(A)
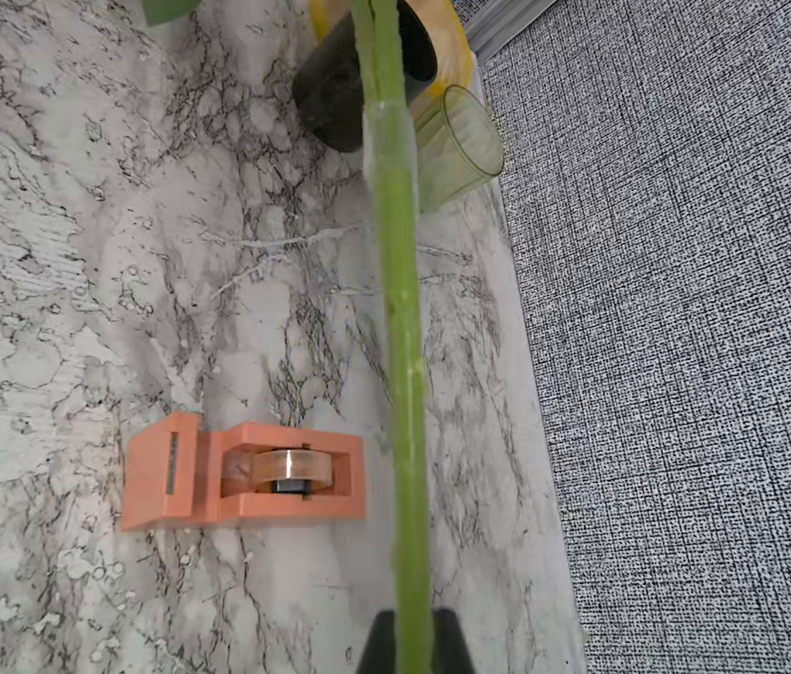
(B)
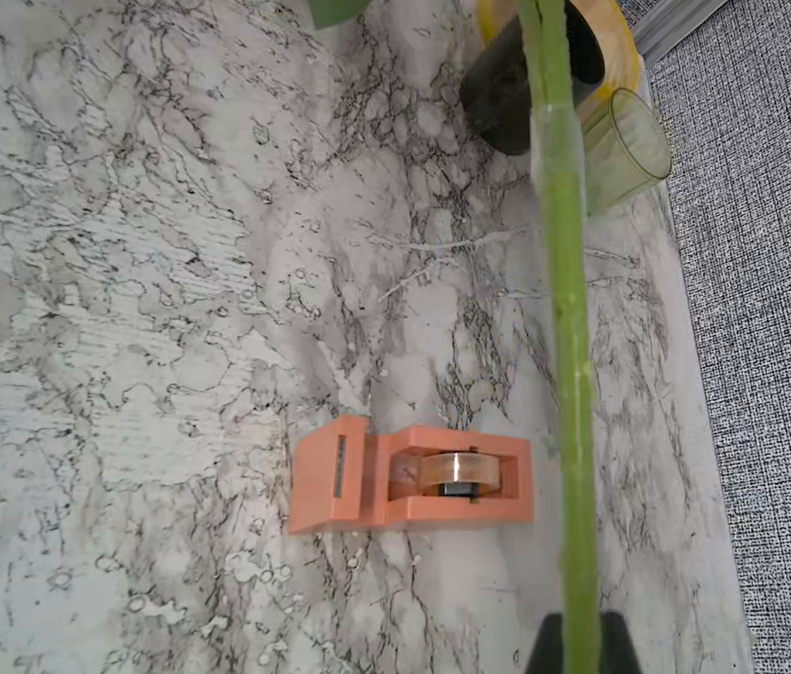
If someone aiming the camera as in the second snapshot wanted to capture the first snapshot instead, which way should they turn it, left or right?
right
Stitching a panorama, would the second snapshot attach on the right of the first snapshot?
no
